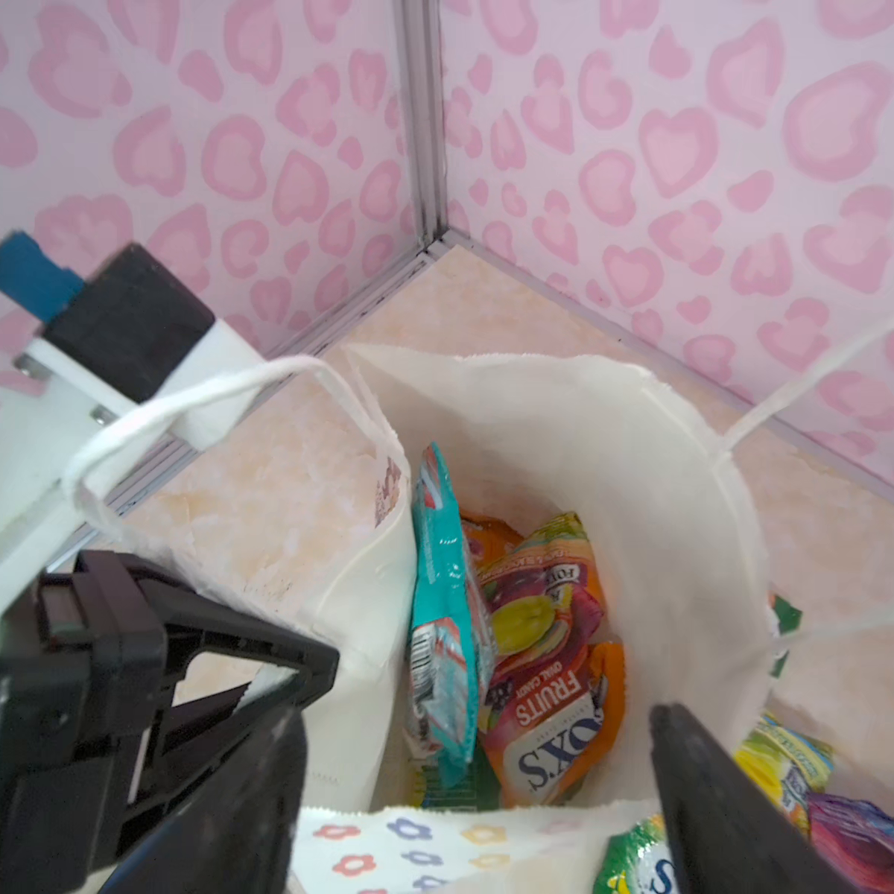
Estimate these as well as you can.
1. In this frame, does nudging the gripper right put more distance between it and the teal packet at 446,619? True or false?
true
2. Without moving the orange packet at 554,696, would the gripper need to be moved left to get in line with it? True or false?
false
